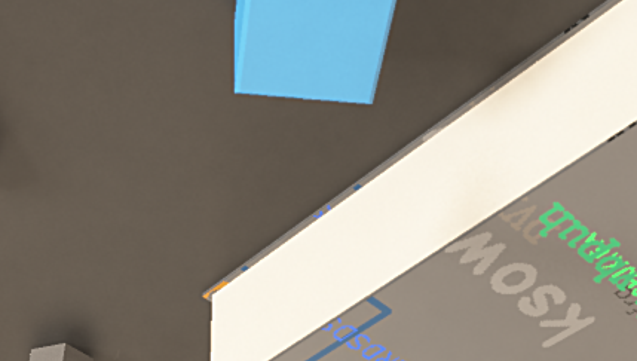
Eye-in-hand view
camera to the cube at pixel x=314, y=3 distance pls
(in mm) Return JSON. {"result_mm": 173}
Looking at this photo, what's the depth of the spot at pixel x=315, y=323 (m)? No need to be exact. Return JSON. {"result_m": 0.22}
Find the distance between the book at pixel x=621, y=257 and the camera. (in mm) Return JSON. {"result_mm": 204}
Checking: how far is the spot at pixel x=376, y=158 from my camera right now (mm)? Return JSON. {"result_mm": 229}
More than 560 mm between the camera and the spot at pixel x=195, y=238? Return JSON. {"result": false}
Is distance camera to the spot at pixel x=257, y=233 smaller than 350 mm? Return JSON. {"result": true}
